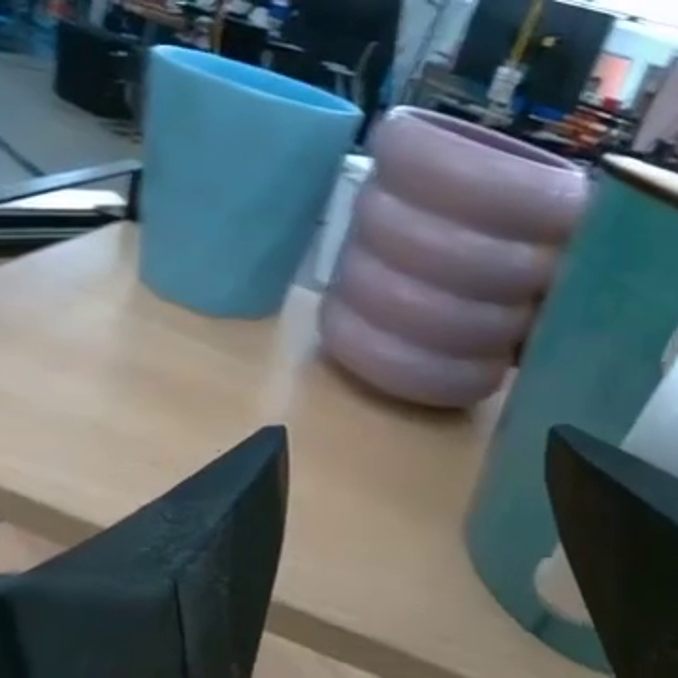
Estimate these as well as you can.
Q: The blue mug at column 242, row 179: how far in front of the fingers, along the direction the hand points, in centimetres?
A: Roughly 15.0 cm.
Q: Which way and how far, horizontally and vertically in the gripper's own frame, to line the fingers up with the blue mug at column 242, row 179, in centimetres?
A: 5.9 cm to the left and 3.2 cm up.
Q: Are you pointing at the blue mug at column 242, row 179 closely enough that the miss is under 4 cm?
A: Nope.
